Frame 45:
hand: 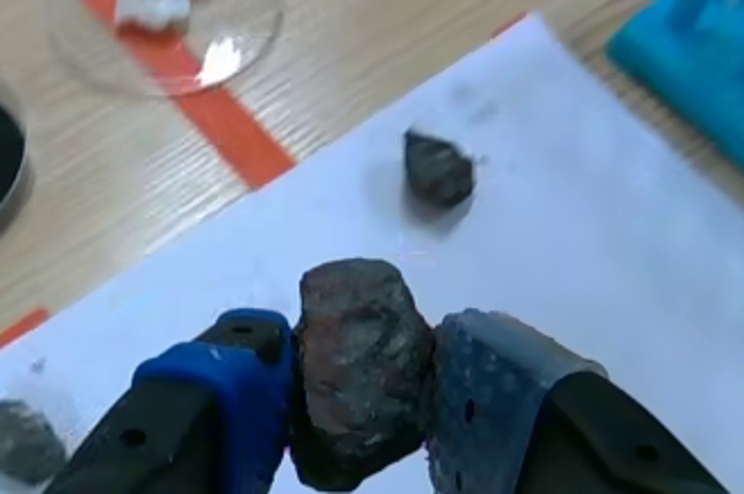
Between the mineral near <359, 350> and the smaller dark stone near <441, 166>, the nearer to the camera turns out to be the mineral.
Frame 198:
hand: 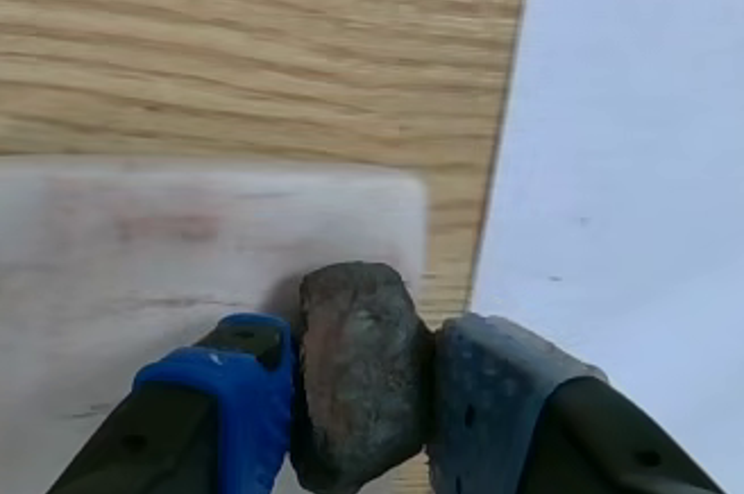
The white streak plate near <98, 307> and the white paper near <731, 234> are 93 mm apart.
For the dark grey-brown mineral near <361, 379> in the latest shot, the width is 21 mm.
